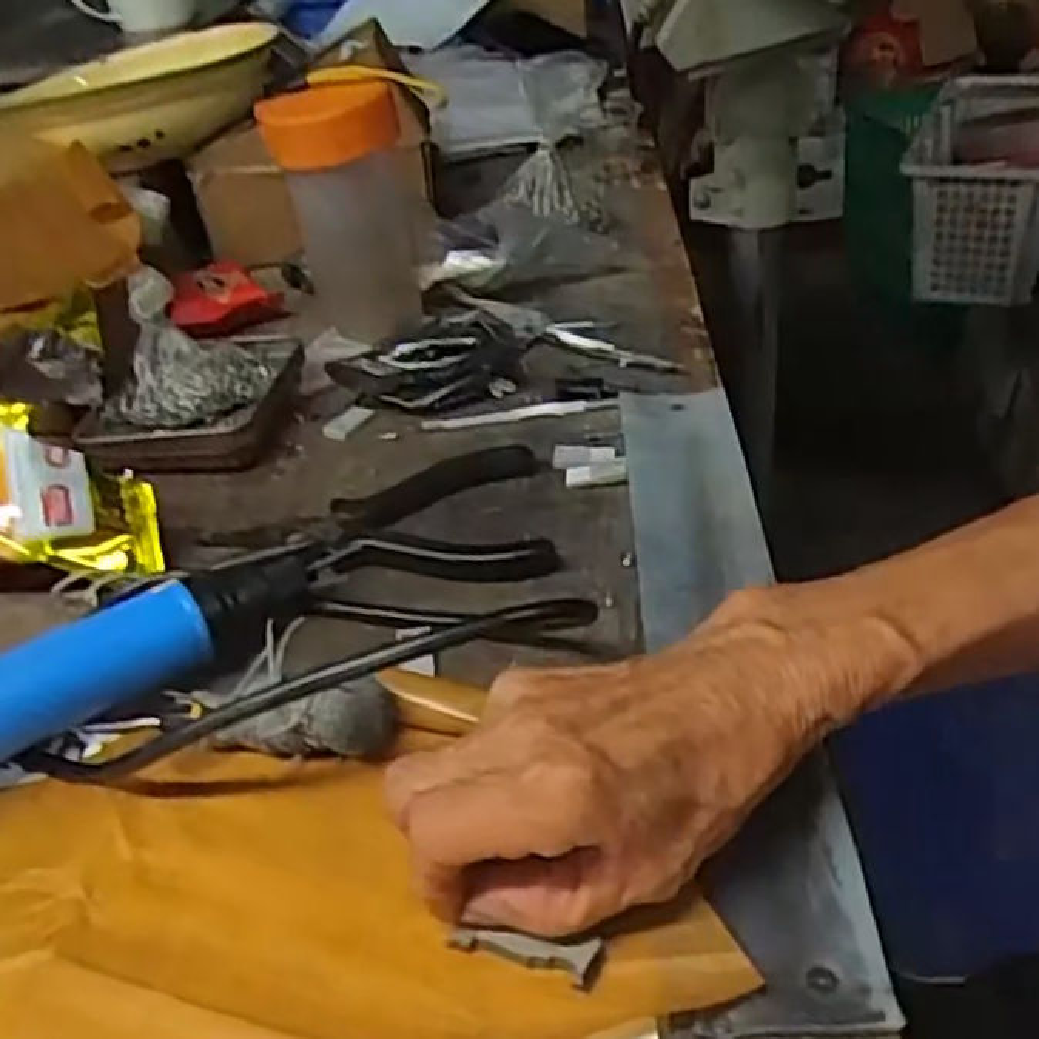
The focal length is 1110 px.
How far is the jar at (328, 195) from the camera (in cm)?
63.0
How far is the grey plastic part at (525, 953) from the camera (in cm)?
30.5
